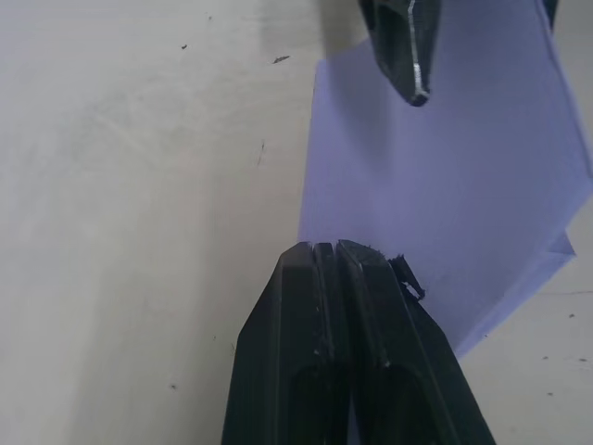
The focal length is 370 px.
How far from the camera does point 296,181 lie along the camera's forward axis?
0.12 metres

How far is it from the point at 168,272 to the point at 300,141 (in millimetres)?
61

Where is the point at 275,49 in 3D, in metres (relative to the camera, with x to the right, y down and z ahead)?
(-0.009, -0.073, 0.154)

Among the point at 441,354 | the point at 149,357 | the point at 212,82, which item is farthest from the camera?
the point at 212,82

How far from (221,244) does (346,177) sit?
4.4cm

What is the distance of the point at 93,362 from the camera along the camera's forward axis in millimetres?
105

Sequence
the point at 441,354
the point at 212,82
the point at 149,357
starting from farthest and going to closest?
the point at 212,82
the point at 149,357
the point at 441,354

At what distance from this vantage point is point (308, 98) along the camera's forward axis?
0.14 metres

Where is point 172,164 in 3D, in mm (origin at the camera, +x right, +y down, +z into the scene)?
(-46, -21, 135)

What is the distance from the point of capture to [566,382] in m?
0.08

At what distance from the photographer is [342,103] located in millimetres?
122

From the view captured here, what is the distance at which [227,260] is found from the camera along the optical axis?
11.3 centimetres

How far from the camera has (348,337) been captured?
6.4 centimetres

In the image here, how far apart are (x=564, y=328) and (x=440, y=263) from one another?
3.2cm

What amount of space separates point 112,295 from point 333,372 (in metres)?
0.07

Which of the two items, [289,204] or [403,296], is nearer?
[403,296]

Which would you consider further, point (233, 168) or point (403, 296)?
point (233, 168)

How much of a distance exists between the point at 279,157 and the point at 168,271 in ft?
0.17

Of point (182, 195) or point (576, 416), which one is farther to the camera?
point (182, 195)

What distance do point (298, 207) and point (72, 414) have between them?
85 millimetres

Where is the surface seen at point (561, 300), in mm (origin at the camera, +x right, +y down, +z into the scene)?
(62, 19, 84)

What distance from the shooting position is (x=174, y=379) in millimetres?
99

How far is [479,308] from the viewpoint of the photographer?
8.1 centimetres
